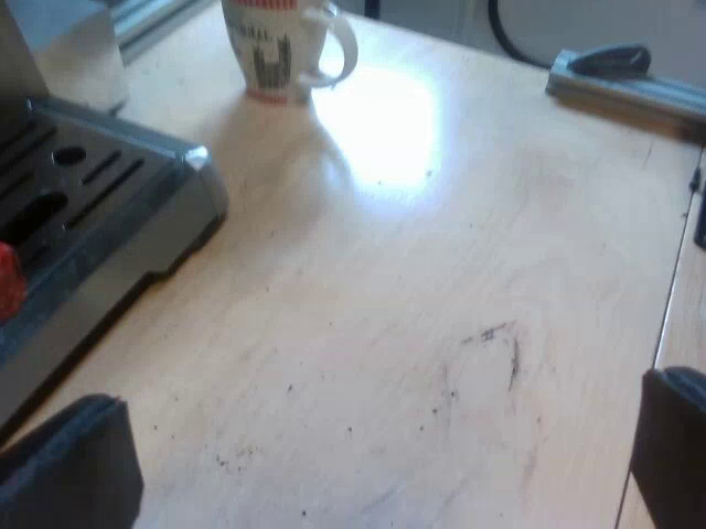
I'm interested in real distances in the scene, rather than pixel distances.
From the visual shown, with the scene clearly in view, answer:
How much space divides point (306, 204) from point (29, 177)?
0.17 metres

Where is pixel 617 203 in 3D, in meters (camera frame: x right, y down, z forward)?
(0.178, -0.054, 0.469)

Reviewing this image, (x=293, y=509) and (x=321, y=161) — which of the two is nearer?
(x=293, y=509)

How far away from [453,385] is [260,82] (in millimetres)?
289

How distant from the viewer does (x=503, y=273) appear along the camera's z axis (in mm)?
418

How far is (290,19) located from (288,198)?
13.1 centimetres

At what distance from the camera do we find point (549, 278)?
41.8 centimetres

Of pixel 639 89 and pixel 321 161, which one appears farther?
pixel 639 89

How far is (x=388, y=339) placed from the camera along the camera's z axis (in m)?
0.38

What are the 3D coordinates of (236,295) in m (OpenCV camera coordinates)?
(-0.074, 0.009, 0.393)

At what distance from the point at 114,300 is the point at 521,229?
10.13 inches

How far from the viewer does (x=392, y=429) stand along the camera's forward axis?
34.1 cm

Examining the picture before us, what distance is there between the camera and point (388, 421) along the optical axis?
34.4 centimetres

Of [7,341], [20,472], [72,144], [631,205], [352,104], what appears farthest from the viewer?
[352,104]

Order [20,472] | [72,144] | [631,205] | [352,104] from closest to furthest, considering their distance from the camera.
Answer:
[20,472], [72,144], [631,205], [352,104]

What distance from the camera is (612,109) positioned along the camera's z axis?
0.55 meters

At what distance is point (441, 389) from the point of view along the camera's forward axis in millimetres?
359

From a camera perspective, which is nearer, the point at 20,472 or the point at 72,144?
the point at 20,472

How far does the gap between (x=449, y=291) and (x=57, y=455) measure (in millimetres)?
325

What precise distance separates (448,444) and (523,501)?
4.4 centimetres

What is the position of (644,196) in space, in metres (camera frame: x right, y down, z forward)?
(0.199, -0.060, 0.475)

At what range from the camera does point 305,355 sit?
36.8 cm

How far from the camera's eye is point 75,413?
107 millimetres
